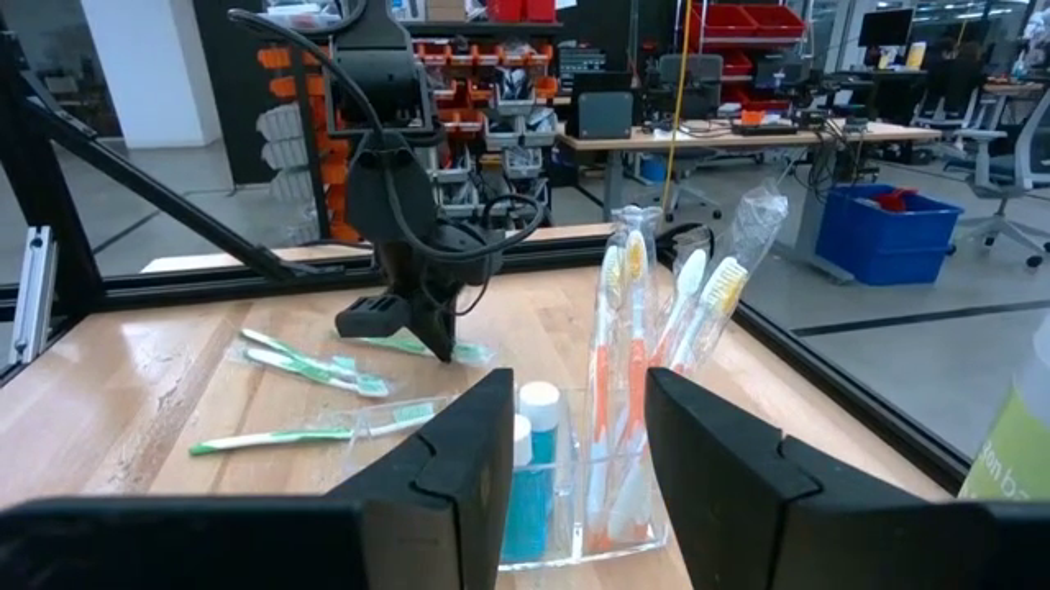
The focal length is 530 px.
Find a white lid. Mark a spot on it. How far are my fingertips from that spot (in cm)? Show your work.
Where the fingertips would meet: at (581, 387), depth ≈ 10.9 cm
White lid: at (537, 394), depth ≈ 30.5 cm
Ahead = object depth - fingertip depth = 30.5 - 10.9 = 19.6 cm
Right of the fingertips ≈ -0.6 cm
Down from the fingertips ≈ 3.7 cm
Distance = √(ahead² + right² + down²) = √(19.6² + (-0.6)² + 3.7²) = 20.0 cm
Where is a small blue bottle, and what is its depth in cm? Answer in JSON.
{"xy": [522, 549], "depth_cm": 30.5}
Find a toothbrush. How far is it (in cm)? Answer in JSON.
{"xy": [691, 276], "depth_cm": 33.2}
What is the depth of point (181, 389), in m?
0.474
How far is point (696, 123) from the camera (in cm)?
274.3
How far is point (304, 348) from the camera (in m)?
0.538
